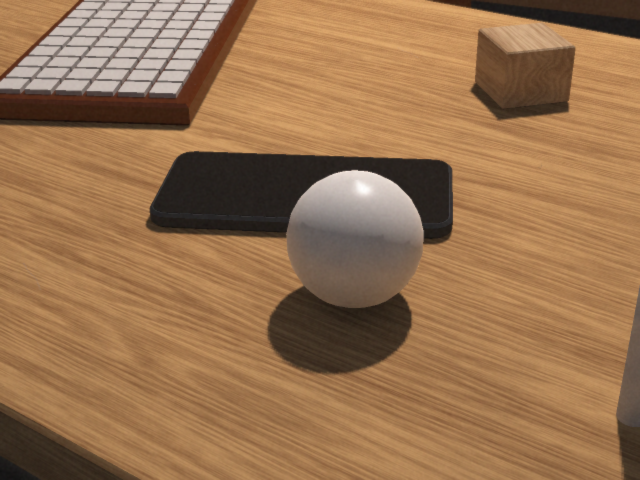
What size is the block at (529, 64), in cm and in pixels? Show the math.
True span ~ 6.1 cm
Edge pixels: (476, 70), (573, 61)
Span in the image = sqrt((573 - 476)**2 + (70 - 61)**2) = 97 px
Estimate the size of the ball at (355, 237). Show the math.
True span ~ 5.5 cm
Edge pixels: (306, 287), (402, 191)
Span in the image = sqrt((402 - 306)**2 + (287 - 191)**2) = 136 px
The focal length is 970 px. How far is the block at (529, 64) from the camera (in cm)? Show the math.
Distance = focal length * true span / span in the image = 970 * 6.1 / 97 = 61.0 cm
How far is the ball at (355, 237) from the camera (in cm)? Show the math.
Distance = focal length * true span / span in the image = 970 * 5.5 / 136 = 39.2 cm
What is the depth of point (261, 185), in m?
0.489
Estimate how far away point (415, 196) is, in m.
0.476
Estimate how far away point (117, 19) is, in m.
0.698
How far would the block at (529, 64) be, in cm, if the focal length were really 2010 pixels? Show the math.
Distance = focal length * true span / span in the image = 2010 * 6.1 / 97 = 126.4 cm
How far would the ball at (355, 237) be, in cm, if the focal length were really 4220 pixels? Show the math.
Distance = focal length * true span / span in the image = 4220 * 5.5 / 136 = 170.7 cm
